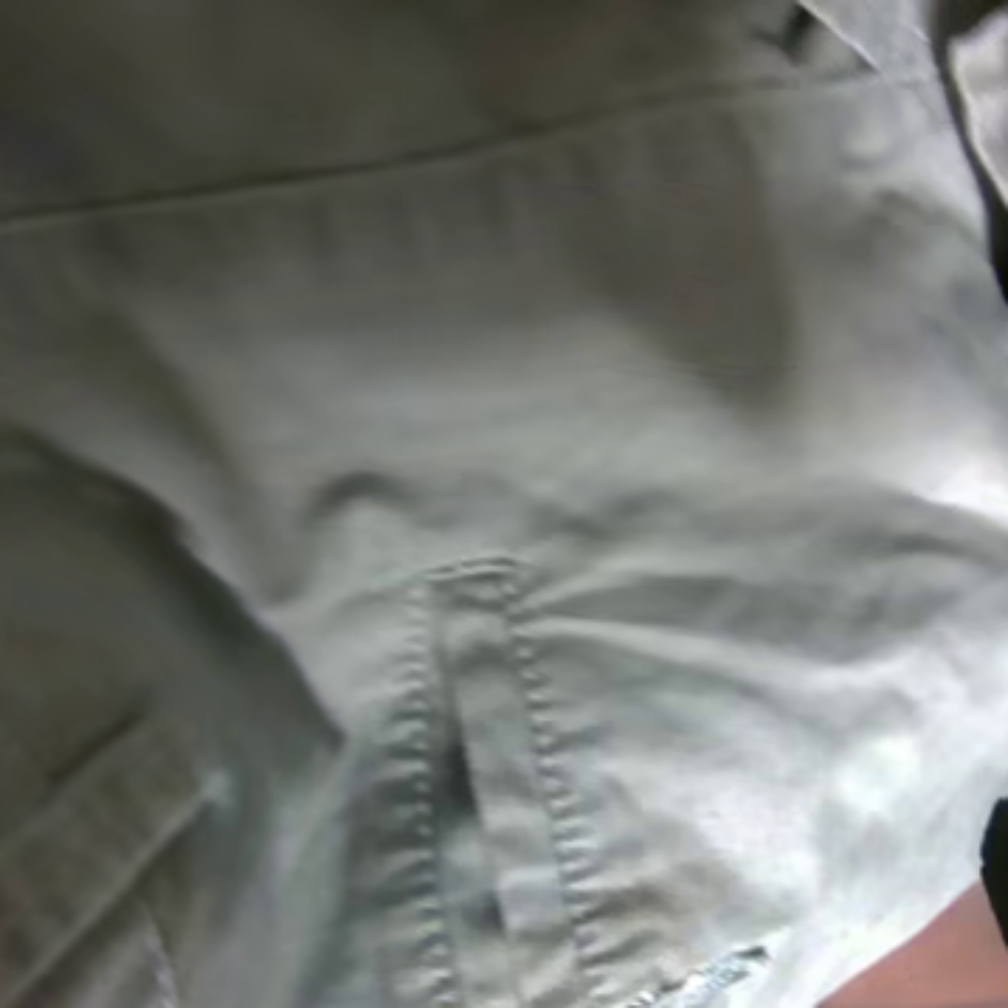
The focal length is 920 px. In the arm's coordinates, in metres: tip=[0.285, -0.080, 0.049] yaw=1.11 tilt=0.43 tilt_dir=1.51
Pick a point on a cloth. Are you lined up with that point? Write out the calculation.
Cloth: pixel (392, 589)
Spot straight below the gripper: (417, 628)
Offset right in the picture ≈ -0.003 m
Offset up in the picture ≈ 0.006 m
Picture right, in the arm's axes = (cos(yaw), sin(yaw)) = (cos(1.11), sin(1.11)) = (0.445, 0.896)
Picture up, in the arm's axes = (-sin(yaw), cos(yaw)) = (-0.896, 0.445)
Move = offset right × picture right + offset up × picture up = -0.003 × (0.445, 0.896) + 0.006 × (-0.896, 0.445) = (-0.007, 0.000) m
Target = tip + move = (0.285, -0.080) + (-0.007, 0.000) = (0.278, -0.080) m
Distance to move = √((-0.007)² + 0.000²) = 0.007 m
Lined up (within 0.02 m)? 0.007 < 0.02, so yes
